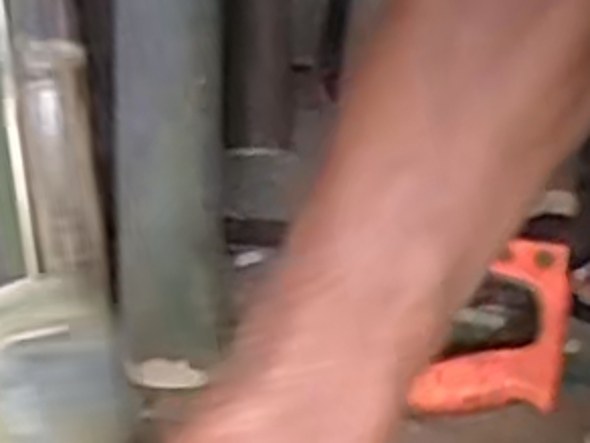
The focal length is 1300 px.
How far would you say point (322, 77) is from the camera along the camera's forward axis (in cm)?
111.7

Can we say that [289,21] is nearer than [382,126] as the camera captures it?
No

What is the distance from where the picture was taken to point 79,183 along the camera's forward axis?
768 millimetres

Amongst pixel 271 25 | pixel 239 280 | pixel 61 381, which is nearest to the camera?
pixel 61 381

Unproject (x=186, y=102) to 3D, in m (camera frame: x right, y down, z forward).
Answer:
(-0.062, -0.069, 0.756)

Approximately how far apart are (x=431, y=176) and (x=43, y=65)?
1.452ft

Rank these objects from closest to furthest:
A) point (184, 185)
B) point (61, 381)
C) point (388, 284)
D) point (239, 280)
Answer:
point (388, 284), point (61, 381), point (184, 185), point (239, 280)

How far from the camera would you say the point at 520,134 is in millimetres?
365

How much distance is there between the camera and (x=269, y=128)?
1.09 m

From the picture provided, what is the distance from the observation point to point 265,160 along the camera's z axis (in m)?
1.02

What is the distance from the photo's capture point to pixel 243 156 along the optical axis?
1022mm

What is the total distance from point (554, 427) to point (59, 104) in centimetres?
34.0

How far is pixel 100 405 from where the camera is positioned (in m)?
0.41

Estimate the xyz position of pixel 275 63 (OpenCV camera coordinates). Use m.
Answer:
(-0.016, -0.130, 1.067)

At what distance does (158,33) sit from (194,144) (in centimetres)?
6.7

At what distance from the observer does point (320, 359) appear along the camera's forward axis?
1.178 ft

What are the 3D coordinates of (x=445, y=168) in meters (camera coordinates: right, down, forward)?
(0.042, -0.015, 0.360)

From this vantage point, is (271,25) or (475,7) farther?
(271,25)

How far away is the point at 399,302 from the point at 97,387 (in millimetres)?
110

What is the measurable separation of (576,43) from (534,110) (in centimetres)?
2.2

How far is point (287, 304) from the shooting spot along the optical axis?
0.36 metres

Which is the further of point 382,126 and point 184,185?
point 184,185

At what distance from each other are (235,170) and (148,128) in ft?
0.89
